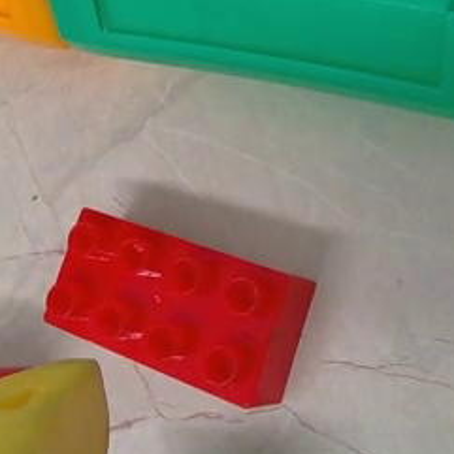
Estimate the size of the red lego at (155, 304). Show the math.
True span ~ 6.5 cm
Edges: (59, 273), (294, 349)
Apparent span = sqrt((294 - 59)**2 + (349 - 273)**2) = 247 px
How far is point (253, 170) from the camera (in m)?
0.204
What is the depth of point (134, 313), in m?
0.183
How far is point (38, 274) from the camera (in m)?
0.221
